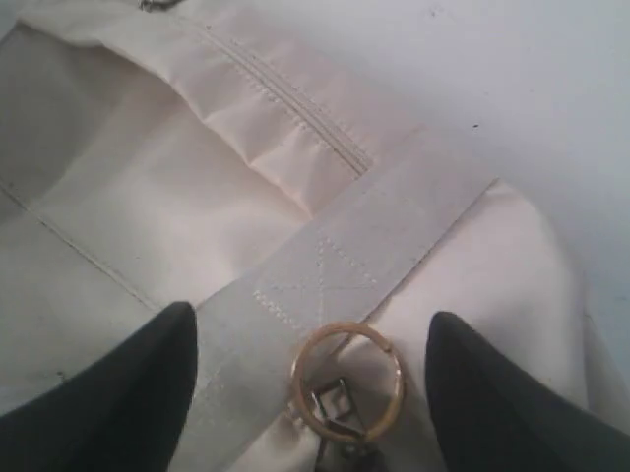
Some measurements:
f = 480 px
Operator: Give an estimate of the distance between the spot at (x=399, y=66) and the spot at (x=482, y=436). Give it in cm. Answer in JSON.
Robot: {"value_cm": 23.7}
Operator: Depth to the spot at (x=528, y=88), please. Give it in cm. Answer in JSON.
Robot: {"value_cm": 27.1}
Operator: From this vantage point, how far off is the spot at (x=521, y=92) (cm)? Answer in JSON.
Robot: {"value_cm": 27.1}
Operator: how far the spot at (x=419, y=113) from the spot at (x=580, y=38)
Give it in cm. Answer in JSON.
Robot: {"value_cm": 9.4}
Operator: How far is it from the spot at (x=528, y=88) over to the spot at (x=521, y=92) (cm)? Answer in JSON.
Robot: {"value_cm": 0.4}
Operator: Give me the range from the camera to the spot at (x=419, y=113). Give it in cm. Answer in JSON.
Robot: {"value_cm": 28.0}
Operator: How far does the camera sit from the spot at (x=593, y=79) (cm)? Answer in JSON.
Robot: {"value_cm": 26.5}
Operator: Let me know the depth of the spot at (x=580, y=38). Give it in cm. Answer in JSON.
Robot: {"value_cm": 26.9}
